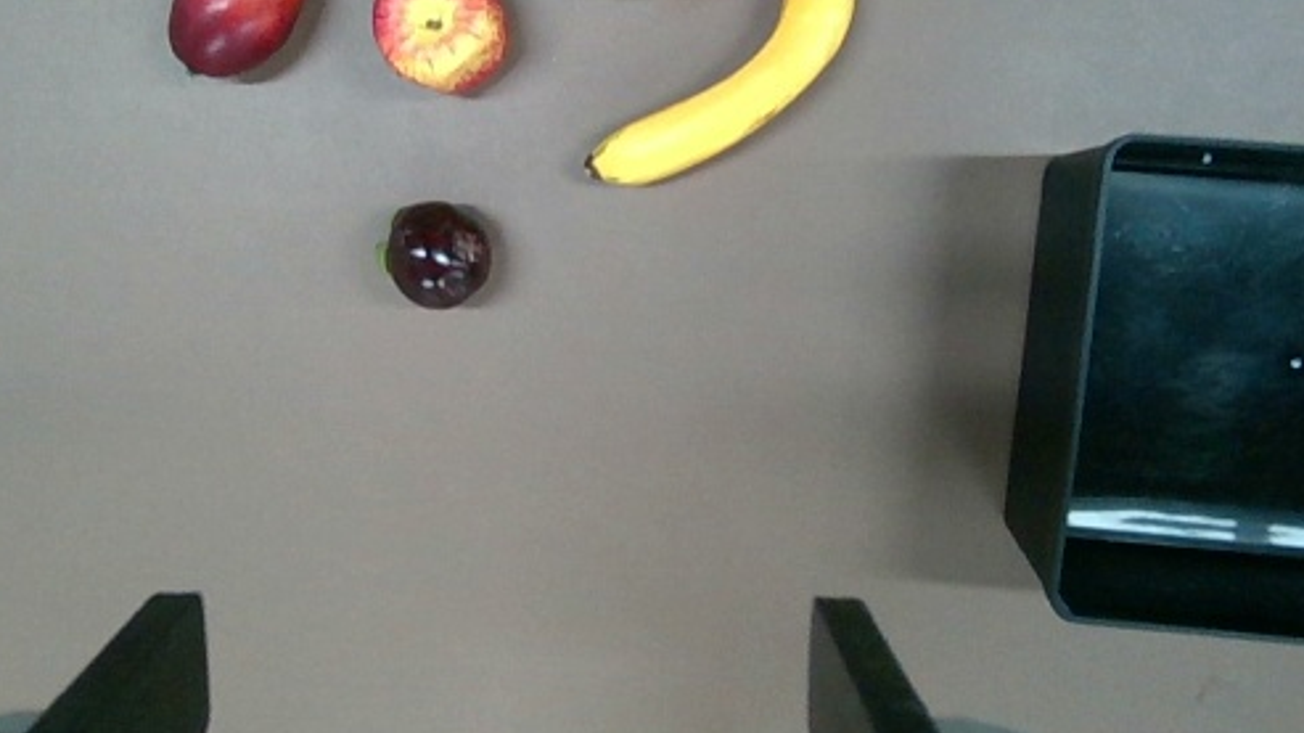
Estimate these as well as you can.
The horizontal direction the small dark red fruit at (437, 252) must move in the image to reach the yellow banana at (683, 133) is right.
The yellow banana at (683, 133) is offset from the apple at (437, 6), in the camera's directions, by 132 millimeters to the right, 64 millimeters down and 24 millimeters forward.
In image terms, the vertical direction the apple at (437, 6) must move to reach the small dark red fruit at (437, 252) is down.
